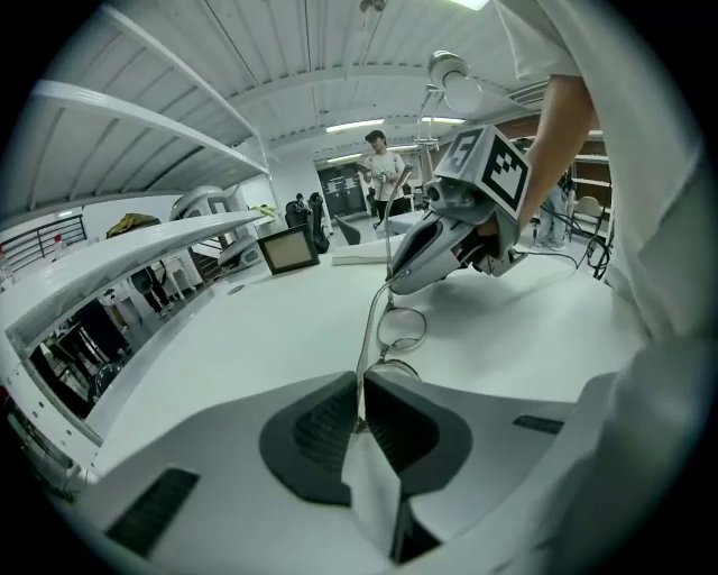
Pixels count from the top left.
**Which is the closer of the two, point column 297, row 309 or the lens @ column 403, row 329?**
The lens @ column 403, row 329, by the look of it.

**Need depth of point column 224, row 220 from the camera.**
I'd estimate 64.5cm.

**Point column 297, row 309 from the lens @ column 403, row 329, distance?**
About 17.6cm apart.

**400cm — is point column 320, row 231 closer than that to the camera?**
Yep

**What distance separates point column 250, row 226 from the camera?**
About 174.1cm from the camera.

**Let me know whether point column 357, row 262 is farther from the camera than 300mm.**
Yep

